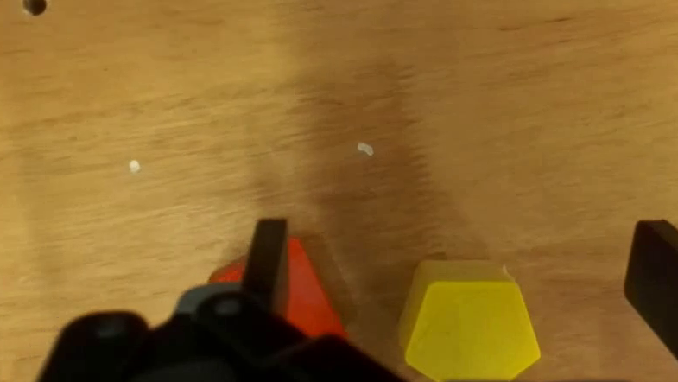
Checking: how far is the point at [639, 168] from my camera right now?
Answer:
22.0 cm
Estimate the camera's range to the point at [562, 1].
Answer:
21.8 cm
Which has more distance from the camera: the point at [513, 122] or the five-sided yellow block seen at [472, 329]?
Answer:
The point at [513, 122]
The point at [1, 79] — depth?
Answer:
22.9 cm
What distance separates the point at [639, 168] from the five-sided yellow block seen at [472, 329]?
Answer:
8.7 cm
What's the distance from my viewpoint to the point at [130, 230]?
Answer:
23.1 cm
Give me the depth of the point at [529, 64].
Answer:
22.0 cm
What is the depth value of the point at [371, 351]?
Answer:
22.9 cm
